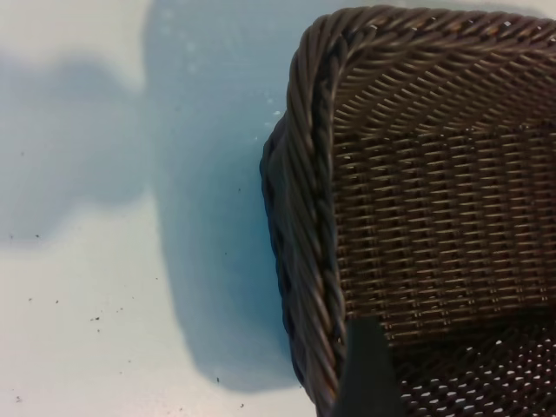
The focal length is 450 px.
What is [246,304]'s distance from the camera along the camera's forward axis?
0.529ft

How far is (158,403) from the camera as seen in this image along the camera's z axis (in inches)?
5.73

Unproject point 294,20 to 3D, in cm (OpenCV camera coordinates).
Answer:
(0.4, -7.1, 18.1)

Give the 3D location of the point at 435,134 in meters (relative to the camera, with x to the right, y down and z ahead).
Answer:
(0.059, -0.024, 0.173)

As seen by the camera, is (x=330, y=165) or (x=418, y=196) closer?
(x=330, y=165)

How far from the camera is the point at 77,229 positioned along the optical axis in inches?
5.54

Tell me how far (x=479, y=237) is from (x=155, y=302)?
12.3cm

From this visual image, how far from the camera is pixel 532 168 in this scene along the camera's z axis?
183 millimetres

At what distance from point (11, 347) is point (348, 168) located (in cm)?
12.1

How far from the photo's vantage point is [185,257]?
0.15 meters

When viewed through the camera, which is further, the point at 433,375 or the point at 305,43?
the point at 433,375

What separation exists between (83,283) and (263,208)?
0.07m

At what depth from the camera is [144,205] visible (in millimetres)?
150

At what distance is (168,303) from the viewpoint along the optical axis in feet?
0.49

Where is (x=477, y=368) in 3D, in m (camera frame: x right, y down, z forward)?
(0.070, 0.062, 0.164)

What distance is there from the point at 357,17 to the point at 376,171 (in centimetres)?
6.3

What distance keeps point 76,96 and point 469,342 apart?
16.2 centimetres

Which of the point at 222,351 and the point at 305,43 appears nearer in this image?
the point at 305,43

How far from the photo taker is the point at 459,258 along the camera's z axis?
0.568ft

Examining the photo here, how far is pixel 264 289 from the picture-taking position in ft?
0.54

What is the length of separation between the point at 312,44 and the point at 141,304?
9.6 centimetres
